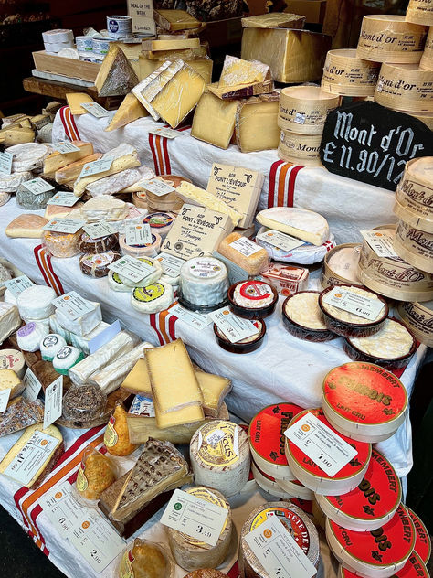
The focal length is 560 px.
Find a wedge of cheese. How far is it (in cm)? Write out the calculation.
Pixel: (296, 223)
Edges: (258, 213), (328, 232)
Size in pixels = √((328 - 258)² + (232 - 213)²) = 73 px
Actual size ≈ 13.9 cm
Distance = focal length × actual size / size in pixels = 560 × 13.9 / 73 = 106.6 cm
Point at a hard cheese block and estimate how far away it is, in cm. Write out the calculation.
Pixel: (287, 52)
Edges: (242, 42), (323, 60)
Size in pixels = √((323 - 242)² + (60 - 42)²) = 83 px
Actual size ≈ 19.0 cm
Distance = focal length × actual size / size in pixels = 560 × 19.0 / 83 = 128.2 cm
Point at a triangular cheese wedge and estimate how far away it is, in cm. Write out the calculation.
Pixel: (151, 477)
Edges: (112, 518), (176, 450)
Size in pixels = √((176 - 112)² + (518 - 450)²) = 93 px
Actual size ≈ 14.0 cm
Distance = focal length × actual size / size in pixels = 560 × 14.0 / 93 = 84.3 cm
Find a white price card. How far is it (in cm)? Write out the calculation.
Pixel: (321, 444)
Edges: (294, 423), (345, 464)
Size in pixels = √((345 - 294)² + (464 - 423)²) = 65 px
Actual size ≈ 9.1 cm
Distance = focal length × actual size / size in pixels = 560 × 9.1 / 65 = 78.4 cm
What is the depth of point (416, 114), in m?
0.963
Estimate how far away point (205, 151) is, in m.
1.261
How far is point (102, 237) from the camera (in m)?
1.143
